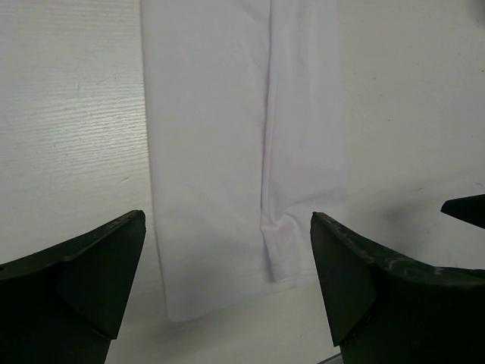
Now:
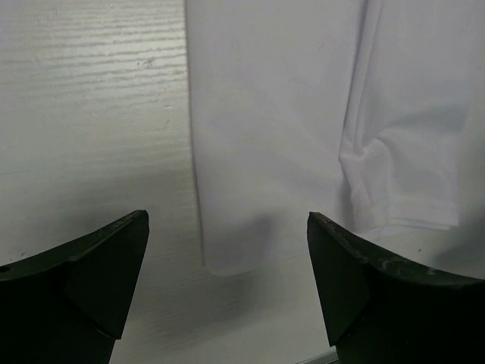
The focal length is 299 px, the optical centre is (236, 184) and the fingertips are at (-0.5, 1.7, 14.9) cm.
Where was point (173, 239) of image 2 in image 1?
[140, 297]
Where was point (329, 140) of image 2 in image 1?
[251, 218]
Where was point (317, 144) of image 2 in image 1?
[242, 222]
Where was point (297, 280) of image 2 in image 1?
[237, 323]
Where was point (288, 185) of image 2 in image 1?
[224, 251]
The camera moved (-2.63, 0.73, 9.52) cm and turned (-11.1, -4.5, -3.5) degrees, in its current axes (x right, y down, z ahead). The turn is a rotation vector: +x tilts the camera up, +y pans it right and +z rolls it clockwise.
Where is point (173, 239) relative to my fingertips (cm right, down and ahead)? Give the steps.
In image 1: (140, 297)
Lens distortion: small, but the point shifts too little to triangulate reliably
Depth by eye ≈ 18.4 cm
Right of the camera = (x − centre x) × depth / focal length = (173 − 236) × 18.4 / 299 = -3.9 cm
Down from the camera = (y − centre y) × depth / focal length = (239 − 184) × 18.4 / 299 = 3.4 cm
From the fingertips = (right, down, depth) − fingertips = (-3.9, 3.4, 18.4) − (-0.5, 1.7, 14.9) = (-3.4, 1.7, 3.5) cm
Between the fingers? no
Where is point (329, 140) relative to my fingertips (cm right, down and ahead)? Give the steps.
In image 1: (251, 218)
Lens distortion: small
With the camera's turn undone = (251, 218) rotated by (11.1, 4.5, 3.5) degrees = (274, 161)
Shift in x = 274 − 329 = -55 px
Pixels from centre = 274 − 236 = 38 px
Depth = (focal length × move right − pixels from centre × move ahead) / shift = (299 × (-2.63) − 38 × 9.52) / (-55) = (-786.37 − 361.76) / (-55) = -1148.13 / (-55) = 20.9 cm
Right of the camera = (x − centre x) × depth / focal length = (329 − 236) × 20.9 / 299 = 6.5 cm
Down from the camera = (y − centre y) × depth / focal length = (140 − 184) × 20.9 / 299 = -3.1 cm
From the fingertips = (right, down, depth) − fingertips = (6.5, -3.1, 20.9) − (-0.5, 1.7, 14.9) = (7.0, -4.8, 6.0) cm
Between the fingers? no
